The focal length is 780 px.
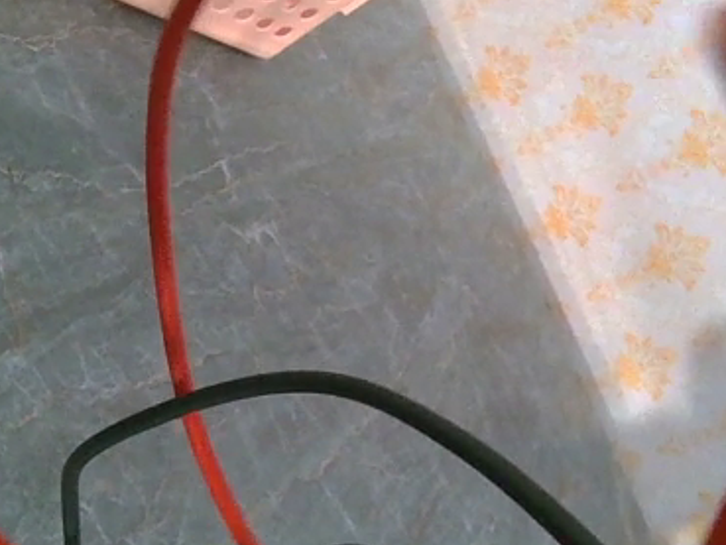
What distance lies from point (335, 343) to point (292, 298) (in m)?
0.029

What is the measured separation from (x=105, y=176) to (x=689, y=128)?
0.516 meters

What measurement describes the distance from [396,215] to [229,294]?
180 millimetres

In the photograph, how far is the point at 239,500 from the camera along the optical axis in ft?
0.783

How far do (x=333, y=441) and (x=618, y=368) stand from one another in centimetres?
42.7

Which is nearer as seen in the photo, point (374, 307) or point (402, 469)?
point (402, 469)

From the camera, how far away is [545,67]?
0.689m

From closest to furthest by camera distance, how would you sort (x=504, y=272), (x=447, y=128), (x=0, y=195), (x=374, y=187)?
(x=0, y=195) → (x=374, y=187) → (x=504, y=272) → (x=447, y=128)

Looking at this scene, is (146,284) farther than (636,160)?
No

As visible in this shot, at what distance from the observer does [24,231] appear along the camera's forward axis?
220 millimetres

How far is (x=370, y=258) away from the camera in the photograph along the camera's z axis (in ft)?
1.290

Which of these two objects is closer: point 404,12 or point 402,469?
point 402,469

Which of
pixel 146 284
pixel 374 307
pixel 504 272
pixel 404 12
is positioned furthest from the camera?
pixel 404 12

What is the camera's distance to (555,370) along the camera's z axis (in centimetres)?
55.8

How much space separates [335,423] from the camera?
30.2 cm

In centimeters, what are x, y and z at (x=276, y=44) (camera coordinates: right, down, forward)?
(-4.1, -10.9, 37.9)

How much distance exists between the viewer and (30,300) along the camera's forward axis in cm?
21.0

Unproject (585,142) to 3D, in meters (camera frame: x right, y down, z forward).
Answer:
(0.190, -0.110, 0.672)

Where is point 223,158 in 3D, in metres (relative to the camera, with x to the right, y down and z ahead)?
(-0.058, -0.047, 0.323)

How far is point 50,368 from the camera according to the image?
0.205 m

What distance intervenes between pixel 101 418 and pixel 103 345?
0.077 ft

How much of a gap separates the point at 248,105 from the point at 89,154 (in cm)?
11.8

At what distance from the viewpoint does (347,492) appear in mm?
287
